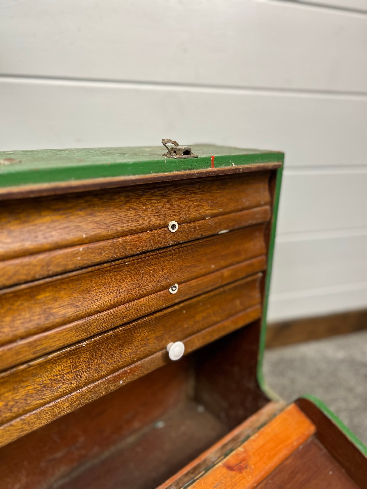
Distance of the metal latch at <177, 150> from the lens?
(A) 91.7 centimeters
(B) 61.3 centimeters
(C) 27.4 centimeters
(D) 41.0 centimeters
(B)
